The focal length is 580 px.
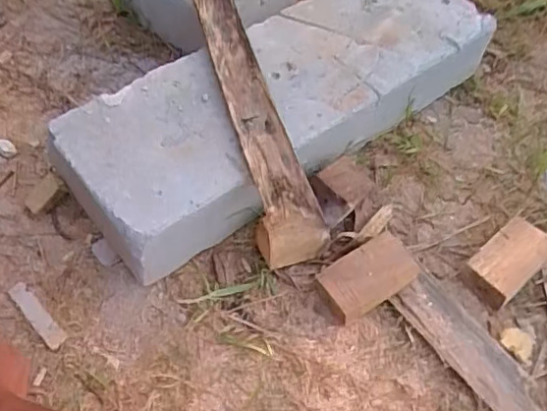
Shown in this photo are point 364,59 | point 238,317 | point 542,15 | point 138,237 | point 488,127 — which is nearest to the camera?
point 138,237

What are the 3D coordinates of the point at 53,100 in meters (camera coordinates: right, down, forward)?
(-0.304, -0.144, 0.791)

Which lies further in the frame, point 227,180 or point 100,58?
point 100,58

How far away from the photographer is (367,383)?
1.984ft

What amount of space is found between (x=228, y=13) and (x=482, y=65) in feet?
1.264

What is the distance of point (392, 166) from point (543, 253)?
21.0 cm

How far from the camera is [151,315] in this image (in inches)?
25.30

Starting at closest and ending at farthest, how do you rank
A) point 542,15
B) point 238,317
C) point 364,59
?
point 238,317
point 364,59
point 542,15

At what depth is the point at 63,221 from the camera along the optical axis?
2.283 feet

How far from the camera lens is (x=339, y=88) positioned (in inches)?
27.58

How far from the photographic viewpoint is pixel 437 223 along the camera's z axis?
0.719m

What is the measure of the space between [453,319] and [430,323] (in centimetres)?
2.8

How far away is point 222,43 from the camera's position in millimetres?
724

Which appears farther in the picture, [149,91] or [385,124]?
[385,124]

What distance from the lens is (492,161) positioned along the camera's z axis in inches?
30.57

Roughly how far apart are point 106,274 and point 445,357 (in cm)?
38.3

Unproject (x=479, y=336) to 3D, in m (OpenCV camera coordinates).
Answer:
(0.223, 0.142, 0.629)

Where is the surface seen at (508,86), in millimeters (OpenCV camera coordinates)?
(347, -176, 853)

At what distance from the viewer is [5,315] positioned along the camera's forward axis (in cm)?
63.1

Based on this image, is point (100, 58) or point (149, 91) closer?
point (149, 91)

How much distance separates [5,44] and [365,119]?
0.546m

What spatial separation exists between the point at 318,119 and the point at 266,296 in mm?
214

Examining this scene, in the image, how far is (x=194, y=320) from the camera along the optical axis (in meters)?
0.639
